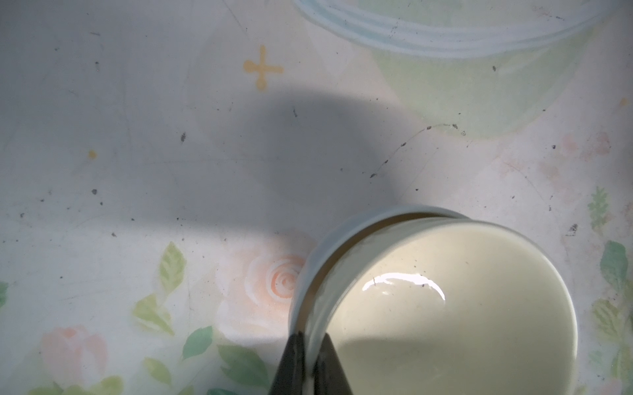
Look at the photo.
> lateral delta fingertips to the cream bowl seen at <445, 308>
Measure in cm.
right: 7.6
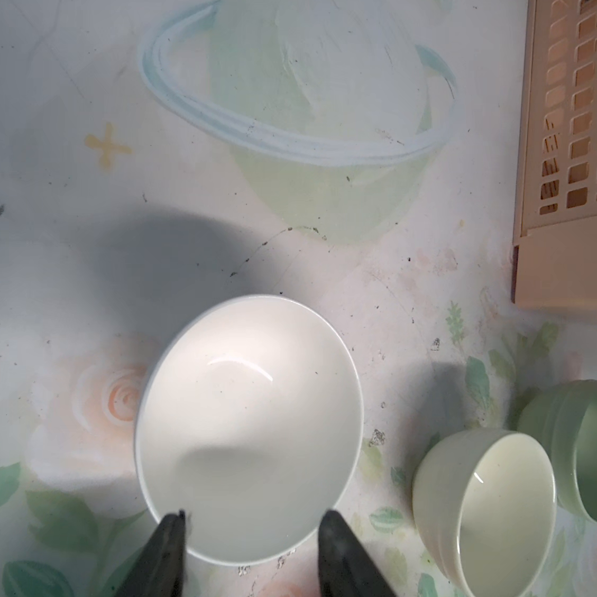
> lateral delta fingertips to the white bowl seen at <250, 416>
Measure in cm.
left: 0.1
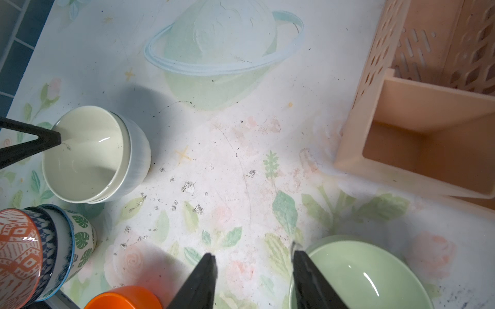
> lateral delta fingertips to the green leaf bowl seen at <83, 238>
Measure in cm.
left: 24.3
